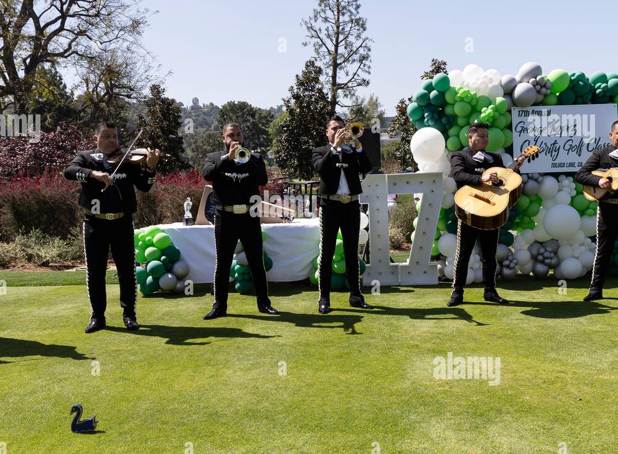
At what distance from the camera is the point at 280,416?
3788 mm

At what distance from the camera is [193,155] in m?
59.7

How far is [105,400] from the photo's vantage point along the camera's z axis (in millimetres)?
4114

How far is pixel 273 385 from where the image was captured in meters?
4.39

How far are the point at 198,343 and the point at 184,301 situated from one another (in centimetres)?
222

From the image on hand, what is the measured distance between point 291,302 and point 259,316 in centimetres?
85

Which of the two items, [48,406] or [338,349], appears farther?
[338,349]

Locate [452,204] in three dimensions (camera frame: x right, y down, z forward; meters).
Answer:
(2.00, -0.31, 8.59)

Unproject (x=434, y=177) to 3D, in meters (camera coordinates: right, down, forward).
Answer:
(1.68, -0.66, 8.26)

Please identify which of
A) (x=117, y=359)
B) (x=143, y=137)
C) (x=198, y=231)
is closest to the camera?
(x=117, y=359)

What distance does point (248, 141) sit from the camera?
2207 inches

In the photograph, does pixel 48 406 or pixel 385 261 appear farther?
pixel 385 261

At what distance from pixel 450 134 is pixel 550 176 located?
1.48 m

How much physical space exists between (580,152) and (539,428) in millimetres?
5961

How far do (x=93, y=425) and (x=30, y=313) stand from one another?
4103 mm

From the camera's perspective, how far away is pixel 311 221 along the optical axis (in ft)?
29.5

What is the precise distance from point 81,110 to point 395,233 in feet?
59.8

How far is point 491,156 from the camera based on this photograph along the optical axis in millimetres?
7176

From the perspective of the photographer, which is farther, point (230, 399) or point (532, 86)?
point (532, 86)

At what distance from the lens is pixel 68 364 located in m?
5.00

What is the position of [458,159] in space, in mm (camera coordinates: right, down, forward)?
(1735, -781, 7168)

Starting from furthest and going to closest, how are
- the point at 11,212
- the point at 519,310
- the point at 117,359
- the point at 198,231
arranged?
the point at 11,212
the point at 198,231
the point at 519,310
the point at 117,359

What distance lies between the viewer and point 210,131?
68.7 meters
